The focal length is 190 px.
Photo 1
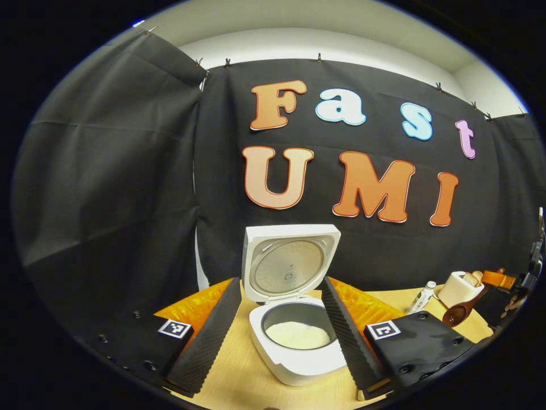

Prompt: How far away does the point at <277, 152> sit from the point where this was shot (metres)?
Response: 0.765 m

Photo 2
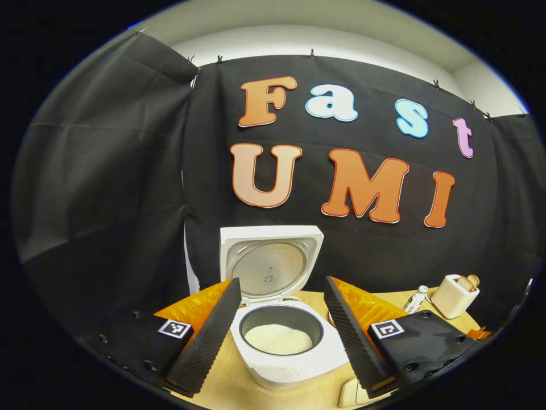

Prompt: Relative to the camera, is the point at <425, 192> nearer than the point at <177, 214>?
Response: Yes

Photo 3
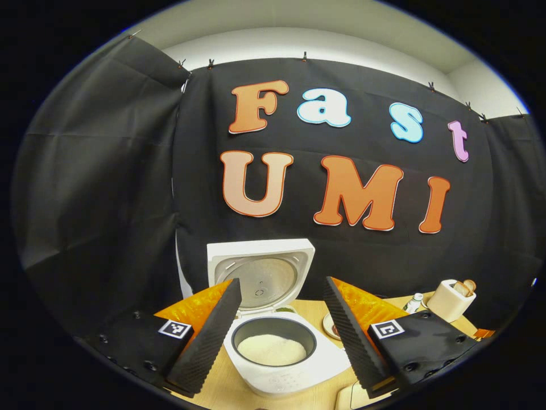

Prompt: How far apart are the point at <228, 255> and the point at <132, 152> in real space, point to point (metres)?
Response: 0.609 m

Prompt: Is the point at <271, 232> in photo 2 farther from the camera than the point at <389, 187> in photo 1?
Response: No

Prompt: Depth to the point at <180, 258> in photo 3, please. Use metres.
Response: 0.852 m

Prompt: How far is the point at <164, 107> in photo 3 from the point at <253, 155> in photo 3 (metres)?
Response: 0.539 m

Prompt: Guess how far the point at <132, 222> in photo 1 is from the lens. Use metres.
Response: 0.496 m

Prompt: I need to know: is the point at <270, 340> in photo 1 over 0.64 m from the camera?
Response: No

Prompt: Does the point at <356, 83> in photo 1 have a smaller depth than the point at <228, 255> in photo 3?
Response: No

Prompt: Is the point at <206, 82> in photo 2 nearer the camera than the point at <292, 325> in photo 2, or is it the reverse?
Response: The point at <292, 325> in photo 2

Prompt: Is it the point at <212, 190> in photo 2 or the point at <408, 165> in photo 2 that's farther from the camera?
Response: The point at <212, 190> in photo 2

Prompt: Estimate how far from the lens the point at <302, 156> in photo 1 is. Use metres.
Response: 0.730 m

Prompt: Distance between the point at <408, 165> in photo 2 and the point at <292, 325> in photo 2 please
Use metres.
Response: 0.782 m

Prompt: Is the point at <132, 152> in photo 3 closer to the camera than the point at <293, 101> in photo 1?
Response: Yes

